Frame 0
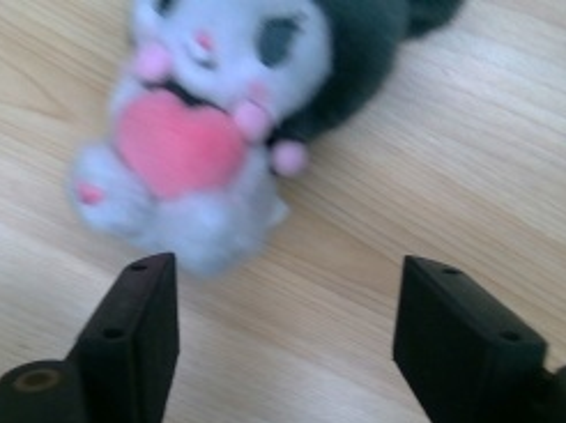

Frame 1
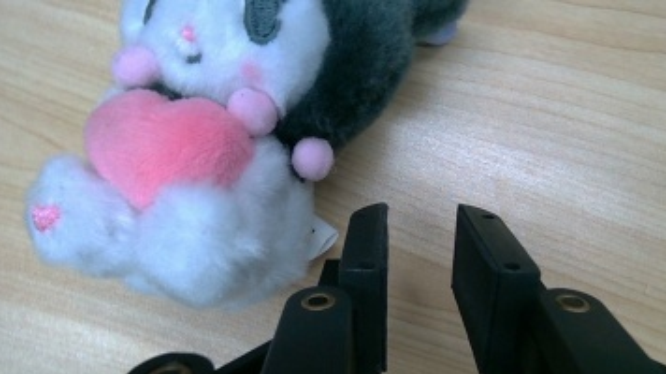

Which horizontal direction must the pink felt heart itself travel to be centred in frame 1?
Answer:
right
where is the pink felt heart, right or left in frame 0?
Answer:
left
